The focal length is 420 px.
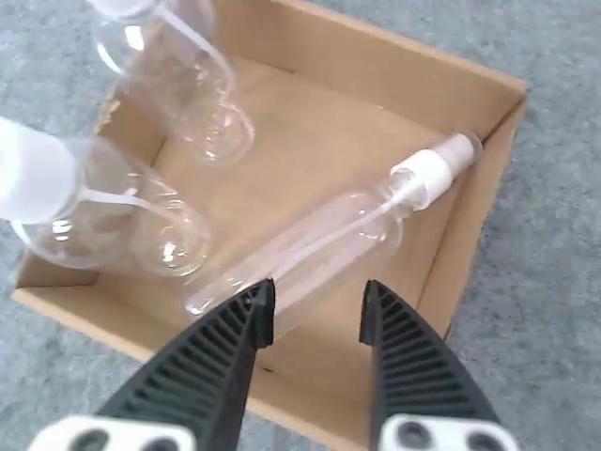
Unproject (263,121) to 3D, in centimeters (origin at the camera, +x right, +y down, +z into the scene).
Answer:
(-2.5, -5.7, 23.0)

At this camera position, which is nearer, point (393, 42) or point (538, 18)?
point (393, 42)

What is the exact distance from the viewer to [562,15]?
0.235 metres

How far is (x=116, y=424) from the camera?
7.5 cm

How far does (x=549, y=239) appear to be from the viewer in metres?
0.212

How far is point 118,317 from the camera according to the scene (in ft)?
0.626

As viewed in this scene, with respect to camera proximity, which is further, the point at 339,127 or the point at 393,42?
the point at 339,127

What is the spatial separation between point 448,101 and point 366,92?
0.143 ft

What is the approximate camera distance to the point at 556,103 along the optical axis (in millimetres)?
225

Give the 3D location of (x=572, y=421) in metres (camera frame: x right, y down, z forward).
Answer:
(0.122, 0.090, 0.195)

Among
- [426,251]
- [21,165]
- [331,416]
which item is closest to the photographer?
[21,165]

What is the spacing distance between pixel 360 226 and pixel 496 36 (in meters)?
0.132

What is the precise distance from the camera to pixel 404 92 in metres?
0.207

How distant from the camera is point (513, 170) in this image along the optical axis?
0.219 m

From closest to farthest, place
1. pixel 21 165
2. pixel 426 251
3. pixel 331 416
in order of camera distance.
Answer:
pixel 21 165 < pixel 331 416 < pixel 426 251

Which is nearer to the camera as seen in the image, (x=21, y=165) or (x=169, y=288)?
(x=21, y=165)

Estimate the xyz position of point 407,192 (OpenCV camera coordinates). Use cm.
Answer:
(4.6, -1.6, 20.0)

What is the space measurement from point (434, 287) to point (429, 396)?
11.3 centimetres

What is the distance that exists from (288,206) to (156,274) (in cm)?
7.7

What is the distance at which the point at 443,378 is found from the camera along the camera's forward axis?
0.305ft

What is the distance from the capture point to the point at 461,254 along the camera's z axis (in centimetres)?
17.5

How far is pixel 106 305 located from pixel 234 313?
11.2 centimetres

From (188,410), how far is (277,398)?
9.0cm
